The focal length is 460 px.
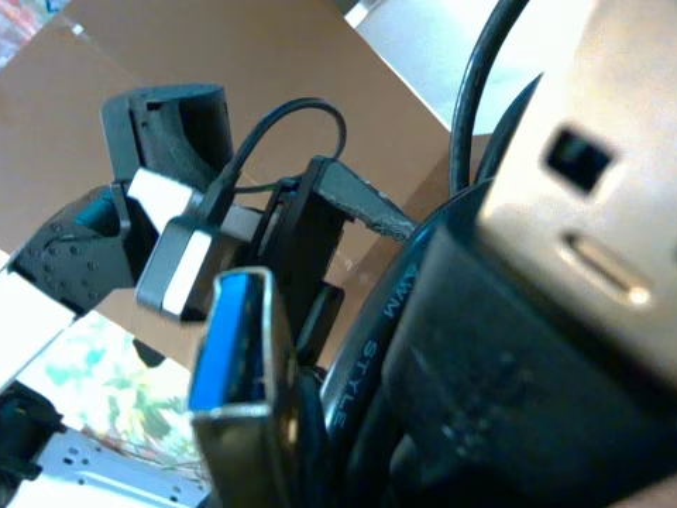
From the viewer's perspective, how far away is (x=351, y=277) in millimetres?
1065

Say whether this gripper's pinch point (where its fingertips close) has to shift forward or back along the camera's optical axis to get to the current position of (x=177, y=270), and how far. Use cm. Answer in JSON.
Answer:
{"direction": "forward", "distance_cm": 9.8}

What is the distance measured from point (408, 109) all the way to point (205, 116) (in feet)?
2.897

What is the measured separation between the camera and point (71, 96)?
882mm

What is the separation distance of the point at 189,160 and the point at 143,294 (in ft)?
0.352

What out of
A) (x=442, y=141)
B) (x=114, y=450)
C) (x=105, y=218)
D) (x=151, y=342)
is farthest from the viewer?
(x=442, y=141)

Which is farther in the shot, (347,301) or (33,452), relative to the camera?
(347,301)

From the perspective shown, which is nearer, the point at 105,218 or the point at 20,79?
the point at 105,218

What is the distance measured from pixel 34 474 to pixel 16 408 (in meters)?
0.062

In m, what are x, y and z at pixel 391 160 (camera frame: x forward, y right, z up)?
(1.086, 0.127, 0.223)

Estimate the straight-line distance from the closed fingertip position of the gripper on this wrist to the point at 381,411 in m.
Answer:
0.017

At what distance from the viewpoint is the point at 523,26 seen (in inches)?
26.95

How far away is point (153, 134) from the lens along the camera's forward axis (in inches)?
10.42

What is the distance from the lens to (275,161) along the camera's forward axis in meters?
1.014

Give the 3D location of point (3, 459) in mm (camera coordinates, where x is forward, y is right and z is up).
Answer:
(398, -285, -175)

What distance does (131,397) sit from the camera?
2.581 metres

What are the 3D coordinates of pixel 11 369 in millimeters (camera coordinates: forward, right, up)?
(351, -246, -87)

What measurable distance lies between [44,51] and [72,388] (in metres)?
2.162

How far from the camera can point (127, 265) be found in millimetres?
296

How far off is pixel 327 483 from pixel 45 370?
2.880 metres

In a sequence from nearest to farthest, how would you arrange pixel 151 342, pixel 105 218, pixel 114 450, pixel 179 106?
1. pixel 179 106
2. pixel 105 218
3. pixel 114 450
4. pixel 151 342

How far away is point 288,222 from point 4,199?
87.2cm

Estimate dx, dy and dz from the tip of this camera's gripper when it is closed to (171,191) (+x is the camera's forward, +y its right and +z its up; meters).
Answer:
(0.179, -0.102, 0.072)

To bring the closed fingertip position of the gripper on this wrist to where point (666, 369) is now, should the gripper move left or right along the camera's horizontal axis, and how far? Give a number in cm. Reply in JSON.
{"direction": "right", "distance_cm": 3.3}

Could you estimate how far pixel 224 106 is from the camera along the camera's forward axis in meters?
0.290

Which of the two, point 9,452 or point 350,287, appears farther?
point 350,287

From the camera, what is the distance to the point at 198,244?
194 millimetres
